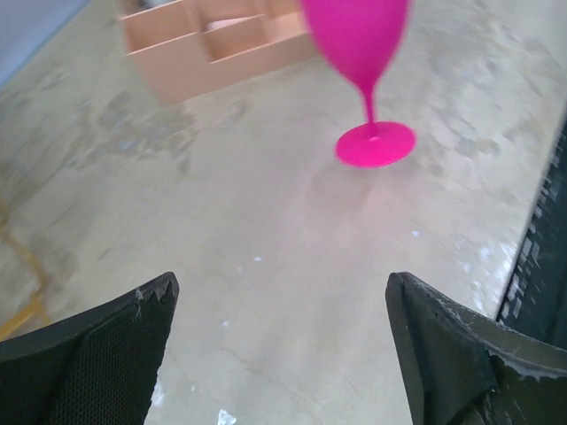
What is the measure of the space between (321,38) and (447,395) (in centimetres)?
23.9

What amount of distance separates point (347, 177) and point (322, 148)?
49 millimetres

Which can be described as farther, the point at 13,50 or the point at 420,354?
the point at 13,50

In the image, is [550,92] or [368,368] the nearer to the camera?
[368,368]

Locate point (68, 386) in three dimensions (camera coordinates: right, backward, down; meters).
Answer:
(-0.046, -0.084, 0.037)

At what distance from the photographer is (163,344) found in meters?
0.14

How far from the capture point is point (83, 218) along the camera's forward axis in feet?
1.49

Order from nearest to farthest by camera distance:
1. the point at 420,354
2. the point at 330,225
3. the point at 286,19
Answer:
the point at 420,354
the point at 330,225
the point at 286,19

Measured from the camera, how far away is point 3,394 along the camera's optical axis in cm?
6.7

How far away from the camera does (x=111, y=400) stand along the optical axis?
4.01 inches

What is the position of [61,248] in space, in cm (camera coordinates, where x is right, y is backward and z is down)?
(-24.8, -44.1, 4.0)

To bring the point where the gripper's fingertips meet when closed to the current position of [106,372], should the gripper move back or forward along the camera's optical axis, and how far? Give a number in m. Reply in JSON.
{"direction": "back", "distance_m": 0.049}

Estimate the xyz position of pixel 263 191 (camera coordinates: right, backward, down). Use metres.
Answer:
(-0.021, -0.431, -0.023)

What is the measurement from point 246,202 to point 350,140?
0.462 ft

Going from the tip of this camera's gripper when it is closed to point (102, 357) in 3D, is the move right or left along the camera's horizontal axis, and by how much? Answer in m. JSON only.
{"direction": "left", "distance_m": 0.047}

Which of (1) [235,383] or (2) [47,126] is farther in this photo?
(2) [47,126]

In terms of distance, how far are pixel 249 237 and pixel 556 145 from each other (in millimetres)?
352

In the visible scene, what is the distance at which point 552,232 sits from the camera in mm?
357

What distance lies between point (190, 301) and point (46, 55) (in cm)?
45.4

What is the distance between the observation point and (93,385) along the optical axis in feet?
0.31

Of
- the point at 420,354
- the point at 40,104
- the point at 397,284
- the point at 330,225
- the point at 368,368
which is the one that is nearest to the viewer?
the point at 420,354

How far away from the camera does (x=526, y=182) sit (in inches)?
15.22

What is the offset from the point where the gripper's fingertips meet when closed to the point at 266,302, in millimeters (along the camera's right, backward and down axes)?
(-19, -231, 63)

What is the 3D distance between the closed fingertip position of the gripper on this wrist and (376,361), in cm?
23.6

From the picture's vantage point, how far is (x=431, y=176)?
40.7cm

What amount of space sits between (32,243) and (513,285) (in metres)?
0.52

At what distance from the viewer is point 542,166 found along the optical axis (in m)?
0.39
